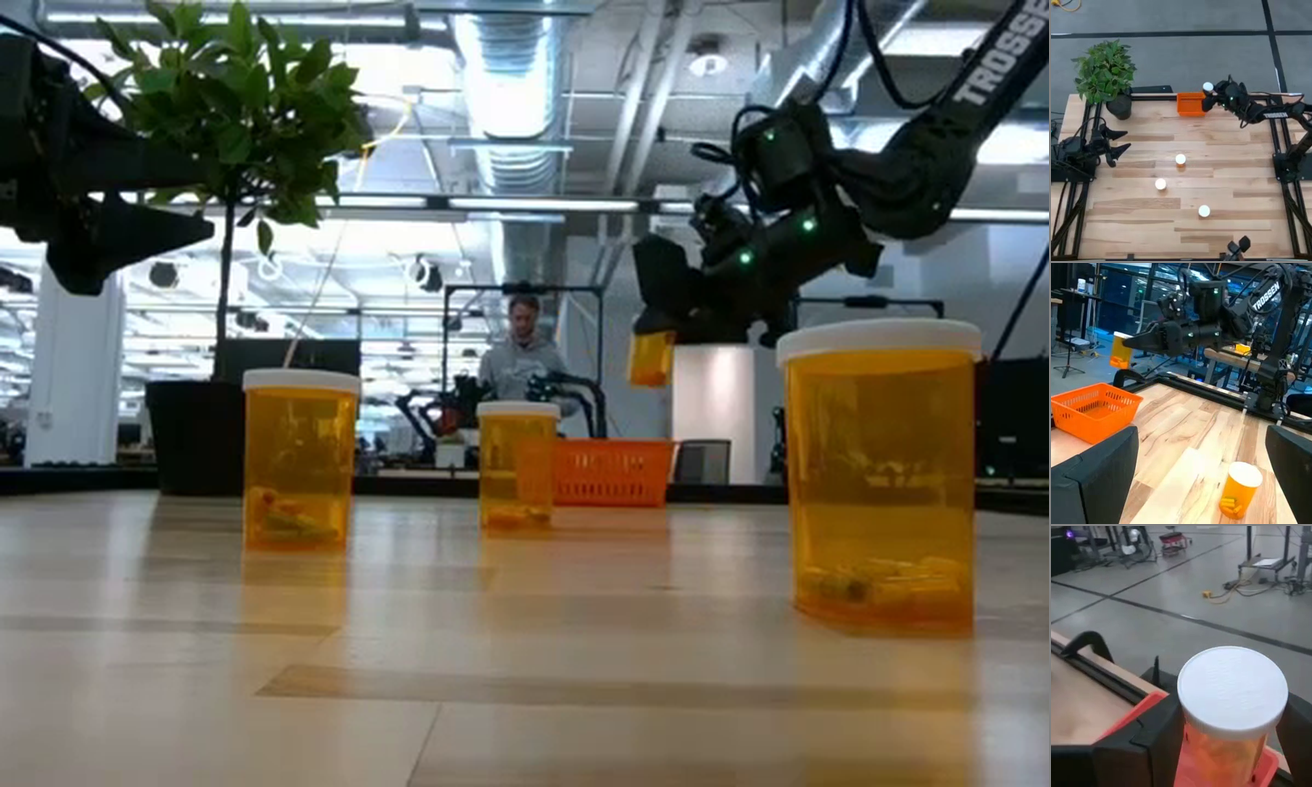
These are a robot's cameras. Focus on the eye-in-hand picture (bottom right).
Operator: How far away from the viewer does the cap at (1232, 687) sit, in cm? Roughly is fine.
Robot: 9 centimeters, roughly.
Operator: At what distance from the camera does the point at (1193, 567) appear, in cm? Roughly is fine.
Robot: The camera is 355 centimeters from the point at (1193, 567).
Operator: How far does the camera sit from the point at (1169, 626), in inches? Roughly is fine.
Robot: 88 inches or so.
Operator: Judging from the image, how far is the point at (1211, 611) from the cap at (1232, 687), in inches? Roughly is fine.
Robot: Around 91 inches.
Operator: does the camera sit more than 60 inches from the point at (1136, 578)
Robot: yes
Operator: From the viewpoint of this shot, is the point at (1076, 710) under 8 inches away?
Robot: no
